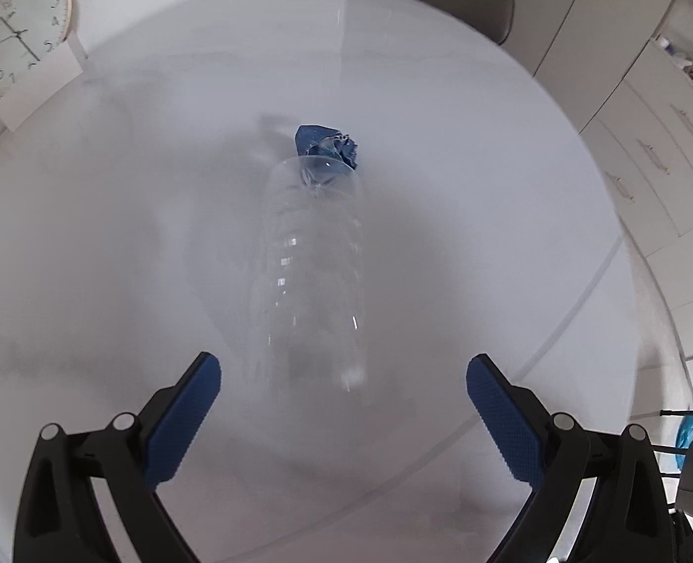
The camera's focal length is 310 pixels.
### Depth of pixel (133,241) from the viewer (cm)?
Approximately 19.7 cm.

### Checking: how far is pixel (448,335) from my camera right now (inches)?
Approximately 7.6 in.

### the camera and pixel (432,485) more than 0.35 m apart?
no

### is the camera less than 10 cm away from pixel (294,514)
no

